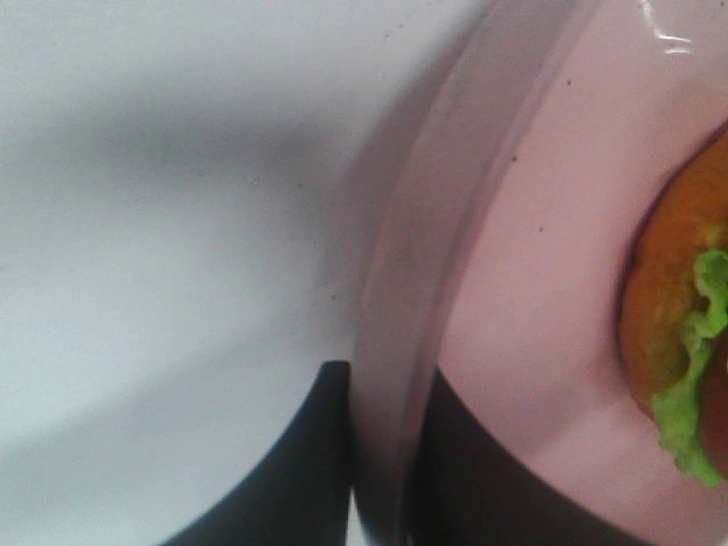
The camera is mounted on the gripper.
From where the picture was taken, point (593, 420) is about 16 centimeters away.
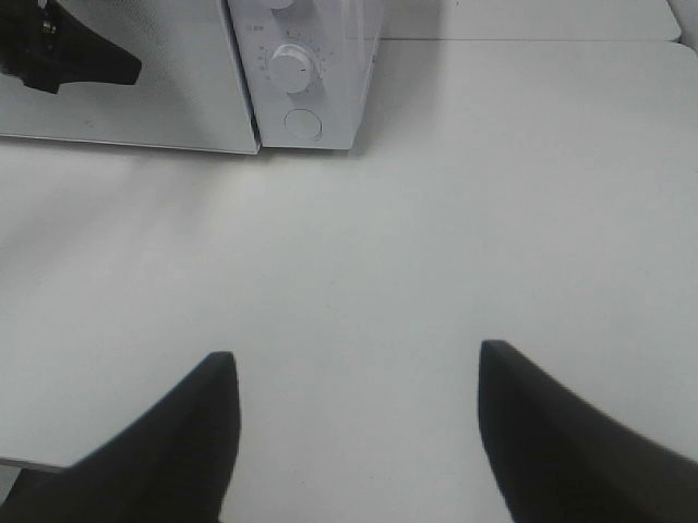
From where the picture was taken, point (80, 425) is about 38 centimeters away.
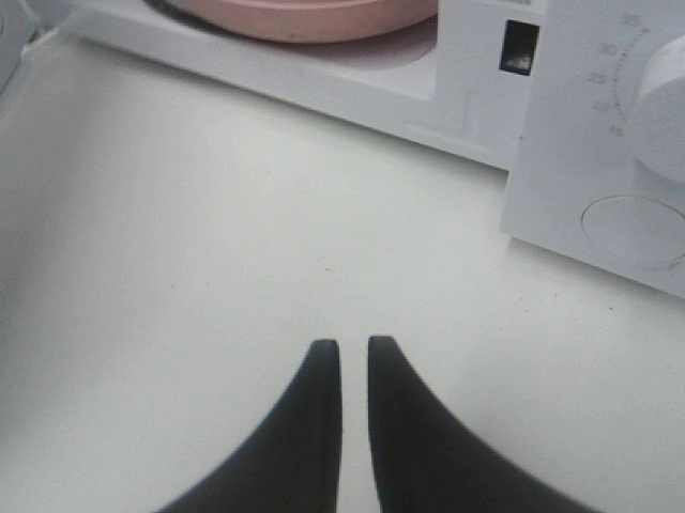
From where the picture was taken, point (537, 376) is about 21 centimeters away.
